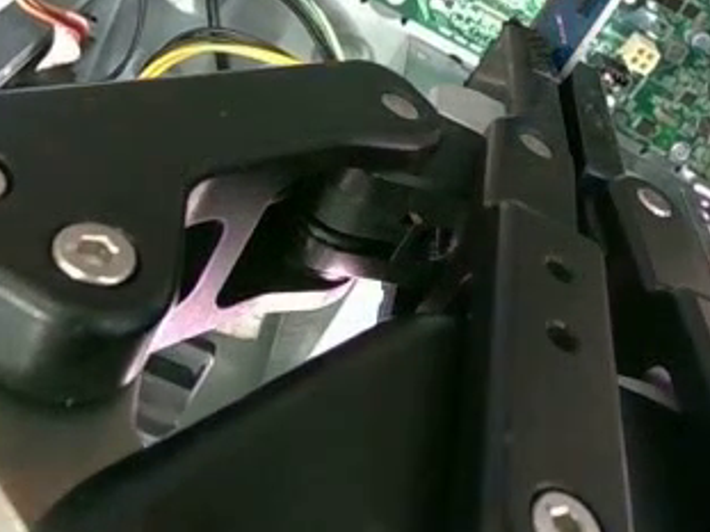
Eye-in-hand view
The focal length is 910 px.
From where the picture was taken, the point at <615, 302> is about 109 millimeters away.
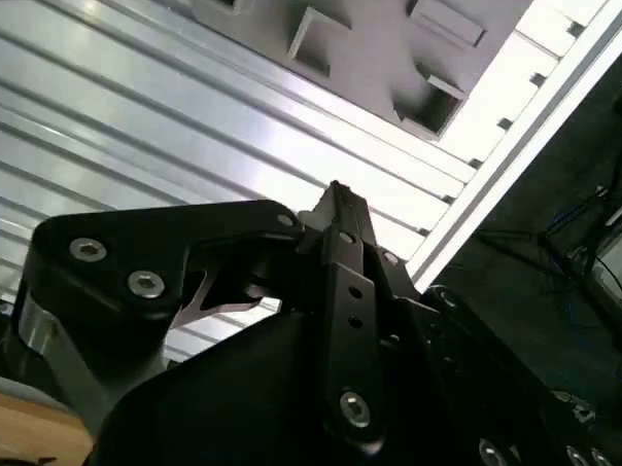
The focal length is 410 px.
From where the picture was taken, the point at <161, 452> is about 52 millimeters away.
